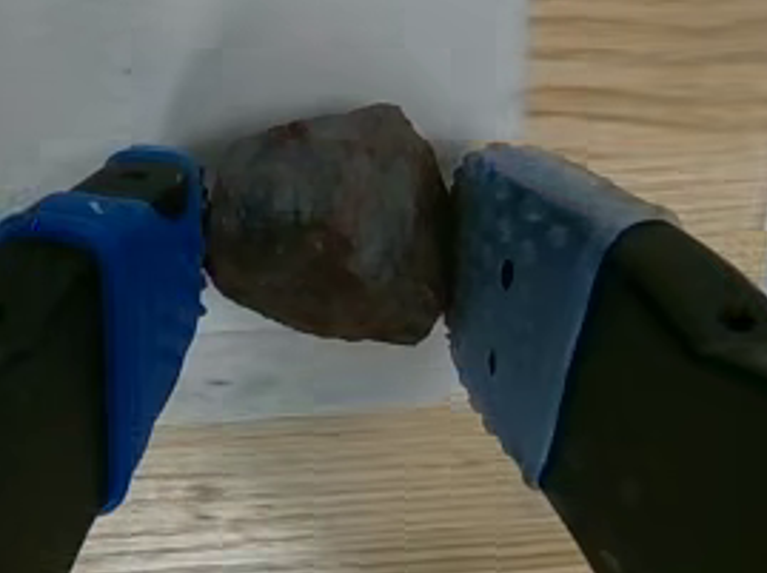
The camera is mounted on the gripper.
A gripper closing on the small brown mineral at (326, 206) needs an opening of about 2.9 cm.
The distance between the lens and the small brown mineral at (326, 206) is 12.8 cm.
